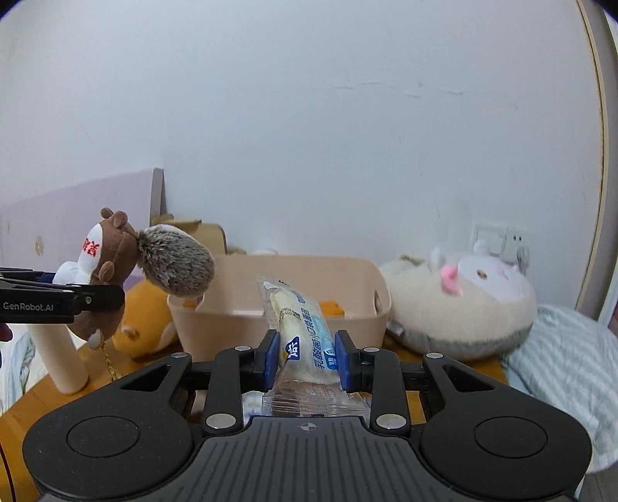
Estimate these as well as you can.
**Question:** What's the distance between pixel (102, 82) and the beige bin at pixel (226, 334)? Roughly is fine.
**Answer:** 96 centimetres

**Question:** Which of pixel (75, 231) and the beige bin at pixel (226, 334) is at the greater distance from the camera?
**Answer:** Pixel (75, 231)

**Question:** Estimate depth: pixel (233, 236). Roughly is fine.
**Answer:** 71 centimetres

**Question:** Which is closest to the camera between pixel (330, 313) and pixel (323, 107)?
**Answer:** Pixel (330, 313)

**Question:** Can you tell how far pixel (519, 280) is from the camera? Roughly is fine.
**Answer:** 39 centimetres

